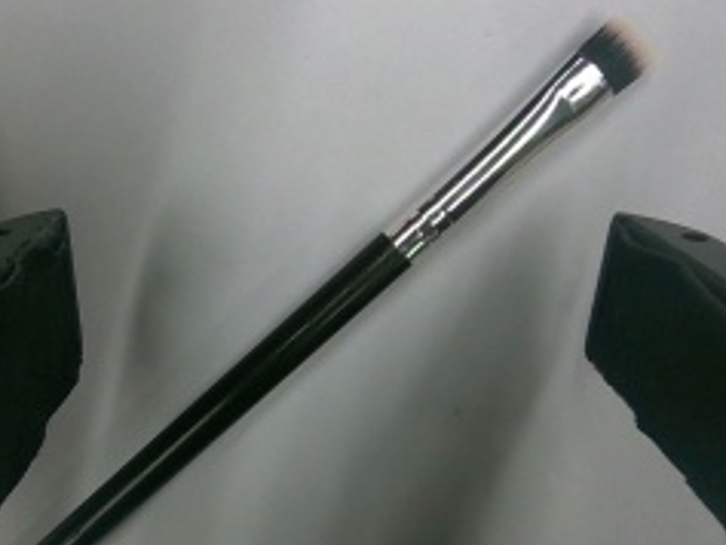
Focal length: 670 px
[request] depth from camera for the black-handled makeup brush near (283, 344)
No need to be exact.
[reply] 11 cm
[request] depth from camera for the spot at (617, 111)
No need to be exact.
[reply] 11 cm
[request] depth from camera for the spot at (384, 29)
No need to be exact.
[reply] 11 cm
[request] depth from camera for the spot at (277, 81)
No need to be exact.
[reply] 11 cm
